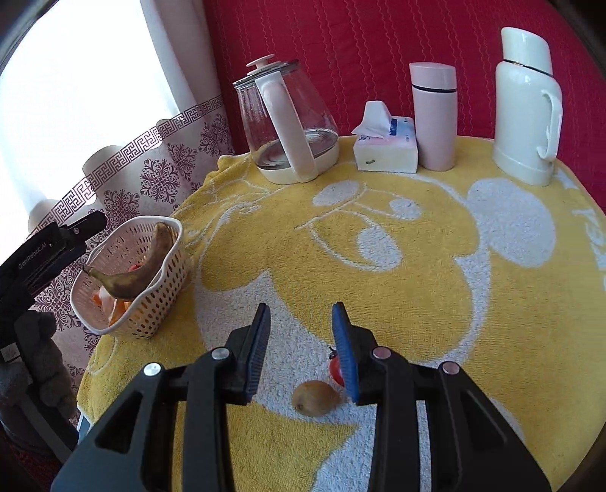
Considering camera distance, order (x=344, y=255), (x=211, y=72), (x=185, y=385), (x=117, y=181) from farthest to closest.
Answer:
(x=211, y=72), (x=117, y=181), (x=344, y=255), (x=185, y=385)

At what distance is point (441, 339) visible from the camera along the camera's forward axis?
0.466ft

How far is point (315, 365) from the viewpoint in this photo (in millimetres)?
159

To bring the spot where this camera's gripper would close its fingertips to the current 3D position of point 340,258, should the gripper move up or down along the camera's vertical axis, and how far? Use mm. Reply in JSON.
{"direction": "up", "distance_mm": 28}

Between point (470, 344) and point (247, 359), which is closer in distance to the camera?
point (247, 359)

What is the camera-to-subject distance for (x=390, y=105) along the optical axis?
0.575 metres

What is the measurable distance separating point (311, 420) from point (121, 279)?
20.3 centimetres

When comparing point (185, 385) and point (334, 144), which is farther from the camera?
point (334, 144)

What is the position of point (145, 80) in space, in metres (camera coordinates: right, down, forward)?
(-0.460, -0.499, 0.430)

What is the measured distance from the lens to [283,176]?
1.153 feet

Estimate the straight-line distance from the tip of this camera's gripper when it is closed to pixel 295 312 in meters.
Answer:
0.070

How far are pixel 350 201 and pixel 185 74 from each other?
736 mm

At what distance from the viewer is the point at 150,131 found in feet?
1.504

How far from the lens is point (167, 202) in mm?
573

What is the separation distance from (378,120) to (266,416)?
1.349ft

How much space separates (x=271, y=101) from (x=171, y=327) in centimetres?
27.4

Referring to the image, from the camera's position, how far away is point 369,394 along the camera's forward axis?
0.064m

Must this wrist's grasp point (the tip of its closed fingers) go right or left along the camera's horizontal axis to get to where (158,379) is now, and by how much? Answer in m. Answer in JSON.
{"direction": "left", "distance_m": 0.050}

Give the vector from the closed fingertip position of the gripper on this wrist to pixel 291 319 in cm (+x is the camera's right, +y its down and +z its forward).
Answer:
(-1.0, 2.4, 6.3)

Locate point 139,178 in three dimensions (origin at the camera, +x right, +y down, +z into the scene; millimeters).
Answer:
(-442, -193, 505)

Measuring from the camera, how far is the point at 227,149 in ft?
2.759

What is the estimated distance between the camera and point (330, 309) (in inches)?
7.47

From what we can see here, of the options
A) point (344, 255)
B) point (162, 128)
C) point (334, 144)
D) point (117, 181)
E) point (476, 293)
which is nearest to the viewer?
point (476, 293)

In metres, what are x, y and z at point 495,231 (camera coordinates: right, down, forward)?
(0.205, -0.019, 0.182)

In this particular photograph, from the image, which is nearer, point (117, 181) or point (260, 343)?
point (260, 343)

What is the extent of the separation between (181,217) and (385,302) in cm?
34.7

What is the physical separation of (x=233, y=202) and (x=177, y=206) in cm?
34.2
